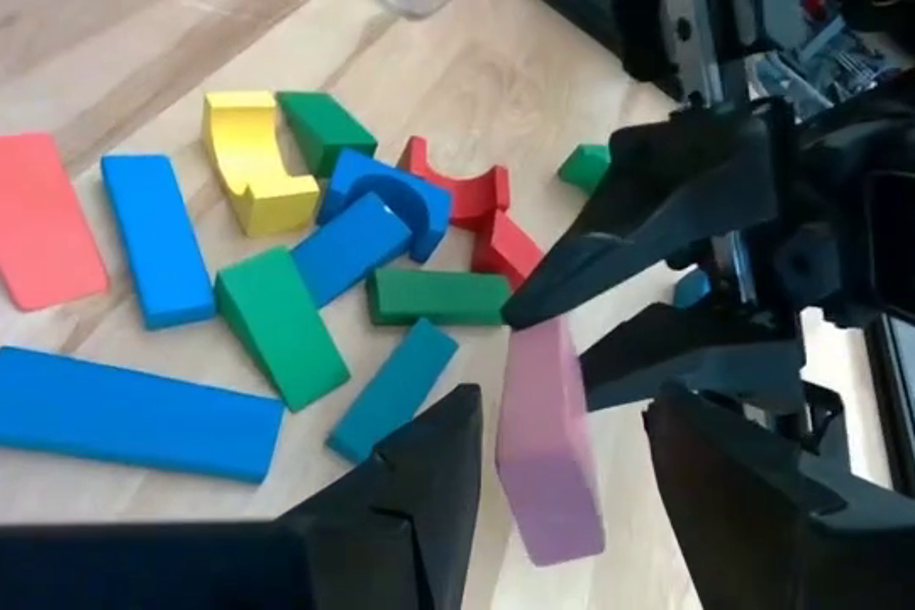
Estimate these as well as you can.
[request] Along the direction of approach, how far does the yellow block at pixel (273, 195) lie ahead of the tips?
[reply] 14.1cm
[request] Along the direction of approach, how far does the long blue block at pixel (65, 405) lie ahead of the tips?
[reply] 5.8cm
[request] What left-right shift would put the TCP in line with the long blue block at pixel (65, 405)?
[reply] left 15.6cm
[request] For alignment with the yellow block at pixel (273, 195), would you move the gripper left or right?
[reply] left
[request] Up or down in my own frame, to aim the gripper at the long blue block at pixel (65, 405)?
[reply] down
